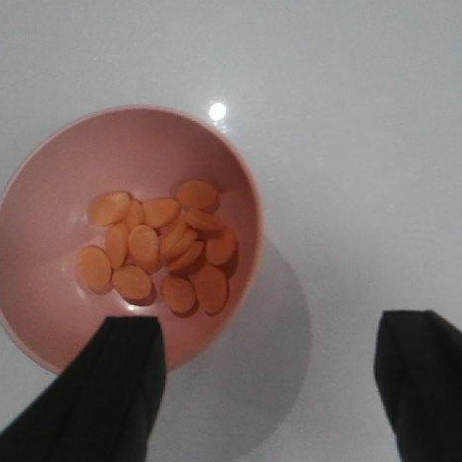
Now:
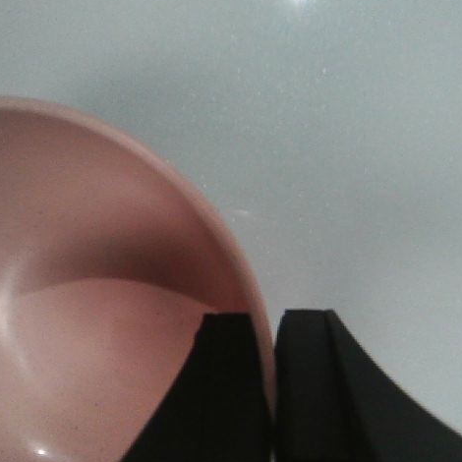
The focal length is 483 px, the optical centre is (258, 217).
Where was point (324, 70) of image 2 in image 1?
[206, 44]
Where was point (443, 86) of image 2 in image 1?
[289, 31]
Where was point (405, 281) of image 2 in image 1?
[302, 158]
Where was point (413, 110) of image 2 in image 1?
[273, 51]
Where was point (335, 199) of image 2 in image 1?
[237, 120]
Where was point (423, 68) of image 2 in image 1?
[272, 25]
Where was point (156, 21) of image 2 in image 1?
[77, 49]
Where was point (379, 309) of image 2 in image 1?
[290, 182]
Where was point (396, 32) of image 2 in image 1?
[248, 9]
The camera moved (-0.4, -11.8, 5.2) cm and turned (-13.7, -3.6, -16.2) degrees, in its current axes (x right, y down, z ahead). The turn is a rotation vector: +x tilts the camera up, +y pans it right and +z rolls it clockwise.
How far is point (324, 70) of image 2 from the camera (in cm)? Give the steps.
In image 1: (206, 44)
Lens distortion: small
With the camera's turn undone = (206, 44) rotated by (13.7, 3.6, 16.2) degrees = (306, -104)
Parallax in y = -104 - 70 = -174 px
Pixels from centre = -104 - 217 = -321 px
Depth = (focal length * move down - pixels from centre * move ahead) / parallax = (483 * (-11.8) - (-321) * 5.2) / (-174) = (-5699.4 - (-1669.2)) / (-174) = -4030.2 / (-174) = 23.2 cm
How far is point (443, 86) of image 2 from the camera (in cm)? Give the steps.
In image 1: (289, 31)
Lens distortion: small
With the camera's turn undone = (289, 31) rotated by (13.7, 3.6, 16.2) degrees = (401, -95)
Parallax in y = -95 - 86 = -181 px
Pixels from centre = -95 - 217 = -312 px
Depth = (focal length * move down - pixels from centre * move ahead) / parallax = (483 * (-11.8) - (-312) * 5.2) / (-181) = (-5699.4 - (-1622.4)) / (-181) = -4077 / (-181) = 22.5 cm
